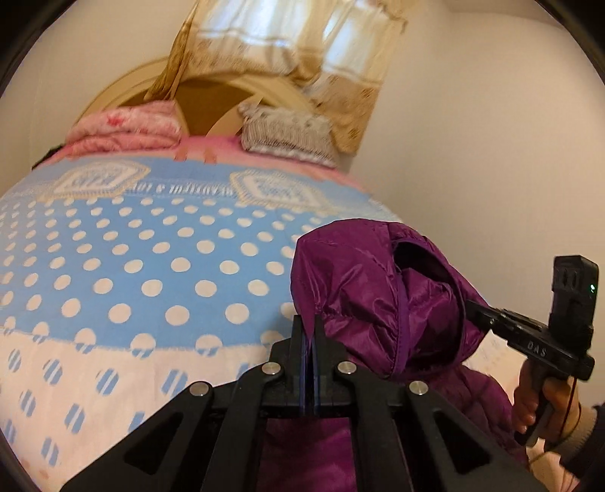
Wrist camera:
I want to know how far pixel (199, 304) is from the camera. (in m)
0.267 metres.
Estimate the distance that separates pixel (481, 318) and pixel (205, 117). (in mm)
1450 millimetres.
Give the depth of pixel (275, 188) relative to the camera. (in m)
0.701 metres.
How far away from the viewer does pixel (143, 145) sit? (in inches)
26.7 inches.
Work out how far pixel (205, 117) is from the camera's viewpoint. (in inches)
41.9 inches.
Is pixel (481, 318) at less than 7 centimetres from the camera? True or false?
False.
